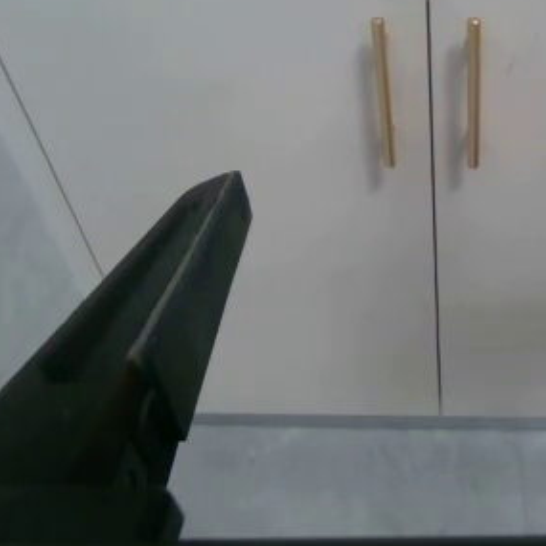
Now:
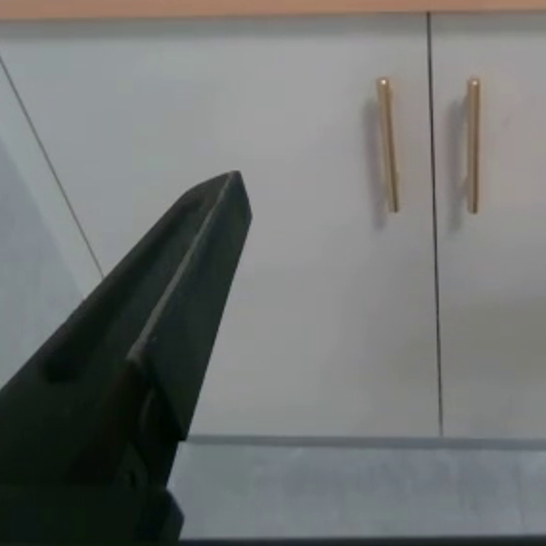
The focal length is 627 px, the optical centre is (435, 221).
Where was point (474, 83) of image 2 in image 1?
[474, 24]
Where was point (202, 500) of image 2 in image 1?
[196, 485]
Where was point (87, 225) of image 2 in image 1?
[68, 184]
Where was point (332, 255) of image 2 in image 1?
[326, 217]
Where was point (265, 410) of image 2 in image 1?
[258, 386]
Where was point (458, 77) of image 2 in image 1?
[458, 19]
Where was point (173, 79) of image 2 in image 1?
[156, 22]
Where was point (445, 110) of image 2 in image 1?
[444, 55]
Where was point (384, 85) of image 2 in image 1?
[379, 26]
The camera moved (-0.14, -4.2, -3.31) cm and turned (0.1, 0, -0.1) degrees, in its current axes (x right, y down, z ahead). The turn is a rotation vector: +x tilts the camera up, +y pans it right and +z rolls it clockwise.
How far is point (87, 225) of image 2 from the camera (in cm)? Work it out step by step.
In image 1: (68, 184)
Lens distortion: small
Corrected for the turn = (68, 184) rotated by (-0.1, 0, 0.1) degrees = (68, 184)
Disparity in y = 184 - 225 = -41 px
Pixels from centre = 184 - 221 = -37 px
Depth = (focal length * move down - pixels from centre * move ahead) / disparity = (627 * (-4.2) - (-37) * (-3.31)) / (-41) = (-2633.4 - 122.47) / (-41) = -2755.87 / (-41) = 67.2 cm
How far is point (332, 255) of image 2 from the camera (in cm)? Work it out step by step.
In image 1: (326, 217)
Lens distortion: small
Corrected for the turn = (326, 217) rotated by (-0.1, 0, 0.1) degrees = (326, 218)
Disparity in y = 218 - 255 = -37 px
Pixels from centre = 218 - 221 = -3 px
Depth = (focal length * move down - pixels from centre * move ahead) / disparity = (627 * (-4.2) - (-3) * (-3.31)) / (-37) = (-2633.4 - 9.93) / (-37) = -2643.33 / (-37) = 71.4 cm
